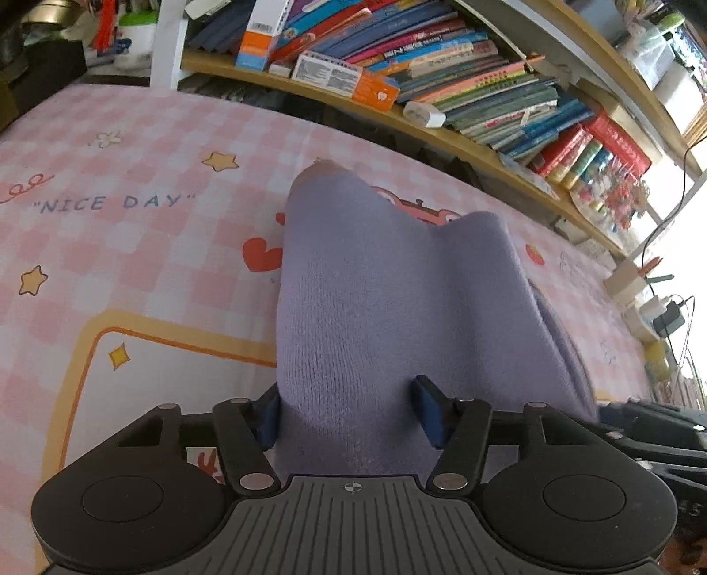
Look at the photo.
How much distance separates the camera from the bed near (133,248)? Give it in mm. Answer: 190 mm
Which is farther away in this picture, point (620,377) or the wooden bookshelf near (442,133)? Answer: the wooden bookshelf near (442,133)
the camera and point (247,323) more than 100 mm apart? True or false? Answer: true
